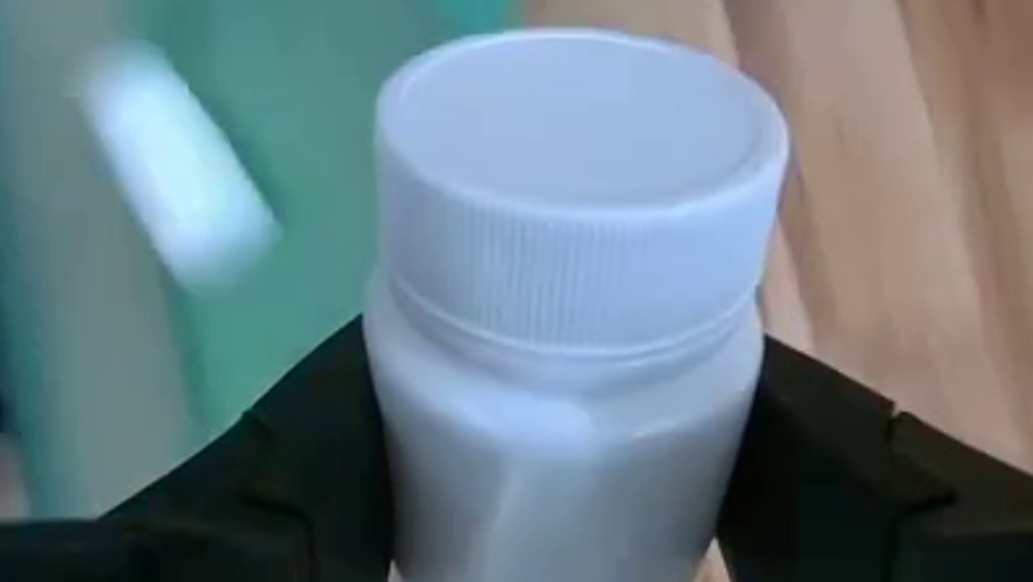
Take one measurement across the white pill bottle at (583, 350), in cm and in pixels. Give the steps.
Real size ≈ 3.7 cm
Edges: (366, 338), (762, 361)
Size in the image = sqrt((762 - 366)^2 + (361 - 338)^2) = 397 px
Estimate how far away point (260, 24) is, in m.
0.320
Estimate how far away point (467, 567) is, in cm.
8.2
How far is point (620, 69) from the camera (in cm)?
7.9
